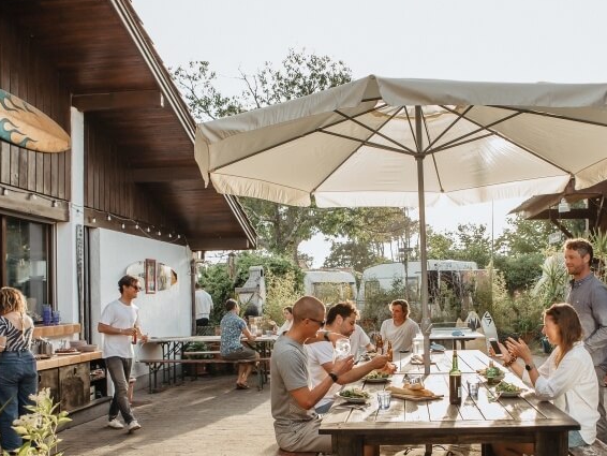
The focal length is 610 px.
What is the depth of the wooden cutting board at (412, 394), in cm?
377.0
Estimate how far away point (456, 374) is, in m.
3.598
